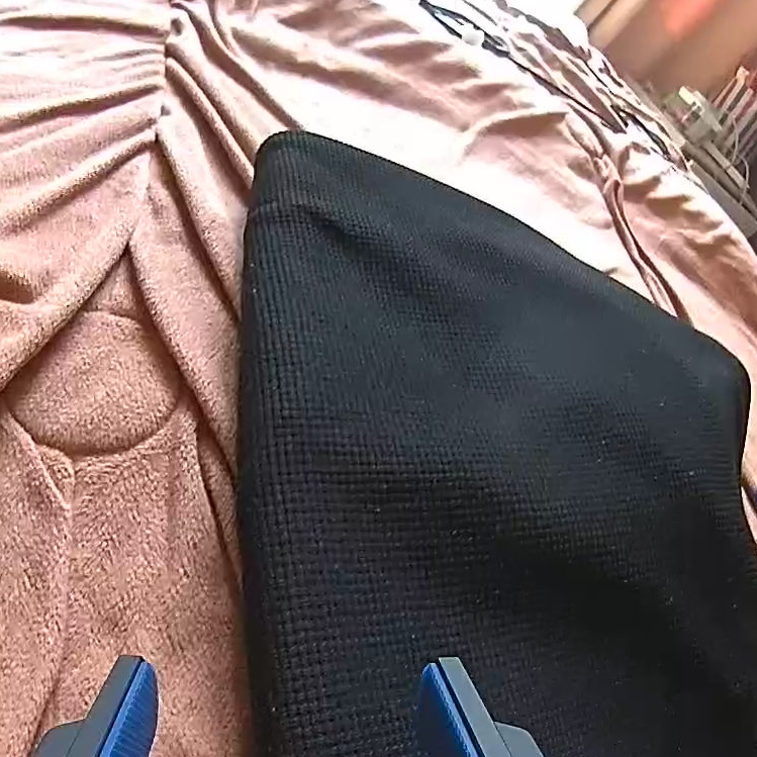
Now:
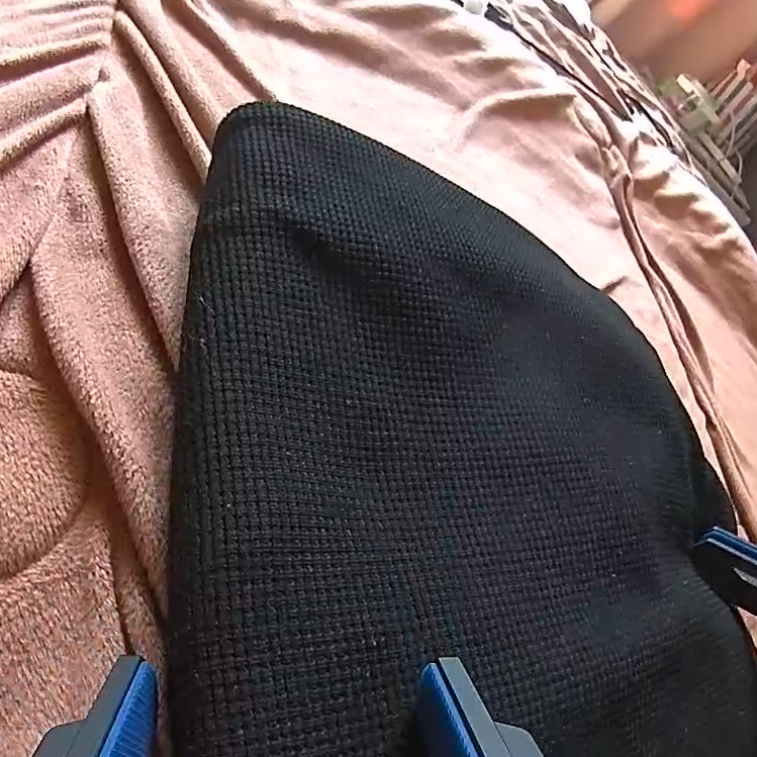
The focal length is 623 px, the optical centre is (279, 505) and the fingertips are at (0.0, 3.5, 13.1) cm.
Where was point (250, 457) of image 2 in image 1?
[295, 385]
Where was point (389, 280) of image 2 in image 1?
[407, 264]
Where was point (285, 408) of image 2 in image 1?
[324, 351]
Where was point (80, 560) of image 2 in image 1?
[175, 439]
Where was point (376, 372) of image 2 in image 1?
[400, 331]
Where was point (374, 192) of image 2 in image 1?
[389, 199]
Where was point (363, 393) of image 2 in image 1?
[390, 345]
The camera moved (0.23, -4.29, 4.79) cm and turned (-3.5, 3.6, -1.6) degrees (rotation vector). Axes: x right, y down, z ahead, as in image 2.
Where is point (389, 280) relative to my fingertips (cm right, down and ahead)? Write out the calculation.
Match in image 1: (407, 264)
Lens distortion: too large to triangulate
Estimated depth ≈ 16.4 cm
Right of the camera ≈ 3.1 cm
Down from the camera ≈ -6.3 cm
From the fingertips = (right, down, depth) − fingertips = (3.1, -6.3, 16.4) − (0.0, 3.5, 13.1) = (3.1, -9.8, 3.3) cm
Between the fingers? no
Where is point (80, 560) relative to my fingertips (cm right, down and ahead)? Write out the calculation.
Match in image 1: (175, 439)
Lens distortion: small
Corrected for the turn = (175, 439) rotated by (3.5, -3.6, 1.6) degrees = (136, 396)
Disparity in y = 396 − 560 = -164 px
Pixels from centre = 396 − 505 = -109 px
Depth = (focal length × move down − pixels from centre × move ahead) ÷ disparity = (623 × (-4.29) − (-109) × 4.79) ÷ (-164) = (-2672.67 − (-522.11)) ÷ (-164) = -2150.56 ÷ (-164) = 13.1 cm
Right of the camera ≈ -4.4 cm
Down from the camera ≈ 1.2 cm
From the fingertips = (right, down, depth) − fingertips = (-4.4, 1.2, 13.1) − (0.0, 3.5, 13.1) = (-4.4, -2.3, 0.0) cm
Between the fingers? no
